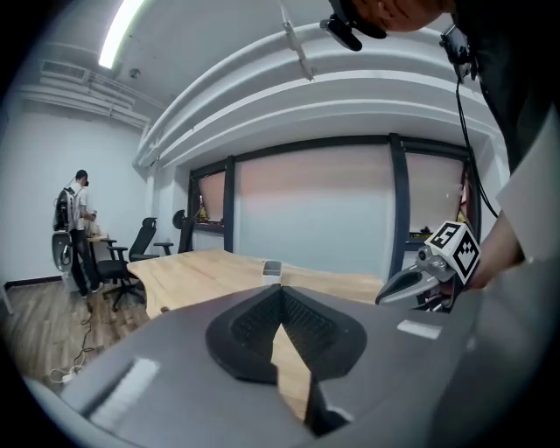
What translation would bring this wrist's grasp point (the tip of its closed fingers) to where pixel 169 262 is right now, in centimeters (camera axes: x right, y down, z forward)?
(-76.7, 23.2, 62.3)

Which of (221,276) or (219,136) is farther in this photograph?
(219,136)

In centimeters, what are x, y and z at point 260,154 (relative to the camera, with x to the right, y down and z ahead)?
(-20.9, -74.0, 134.6)

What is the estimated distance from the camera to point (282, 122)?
90.8 centimetres

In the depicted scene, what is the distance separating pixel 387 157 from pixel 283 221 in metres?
1.141

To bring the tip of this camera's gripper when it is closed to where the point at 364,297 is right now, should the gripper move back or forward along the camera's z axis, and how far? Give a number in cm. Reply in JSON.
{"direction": "forward", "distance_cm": 35.3}

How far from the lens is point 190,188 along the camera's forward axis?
6.138ft

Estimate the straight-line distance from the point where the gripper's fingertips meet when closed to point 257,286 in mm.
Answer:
550

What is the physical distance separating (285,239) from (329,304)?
124.7cm

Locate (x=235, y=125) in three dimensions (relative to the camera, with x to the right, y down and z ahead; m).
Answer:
(-0.446, -0.988, 1.139)

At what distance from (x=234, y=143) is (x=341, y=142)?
40.52 inches

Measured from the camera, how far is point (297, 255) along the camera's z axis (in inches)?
49.78

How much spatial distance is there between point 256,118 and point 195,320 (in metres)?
1.401

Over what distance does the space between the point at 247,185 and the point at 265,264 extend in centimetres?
108.8

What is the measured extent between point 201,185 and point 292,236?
1666 mm

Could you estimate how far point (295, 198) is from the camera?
1255mm

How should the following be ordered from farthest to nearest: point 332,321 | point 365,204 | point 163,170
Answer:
point 163,170, point 365,204, point 332,321

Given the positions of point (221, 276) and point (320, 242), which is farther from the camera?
point (320, 242)

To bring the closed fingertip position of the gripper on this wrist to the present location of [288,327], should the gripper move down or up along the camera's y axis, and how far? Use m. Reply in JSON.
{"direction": "down", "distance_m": 0.034}

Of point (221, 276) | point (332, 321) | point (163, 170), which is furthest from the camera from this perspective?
point (163, 170)

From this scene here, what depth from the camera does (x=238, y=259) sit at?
0.957m

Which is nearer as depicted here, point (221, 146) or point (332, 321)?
point (332, 321)

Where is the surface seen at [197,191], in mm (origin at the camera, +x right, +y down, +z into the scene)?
(-1349, -504, 1937)

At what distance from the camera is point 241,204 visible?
153.4 cm

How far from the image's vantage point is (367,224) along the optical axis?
3.293 feet

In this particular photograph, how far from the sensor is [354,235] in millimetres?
1047

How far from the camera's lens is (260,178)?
55.48 inches
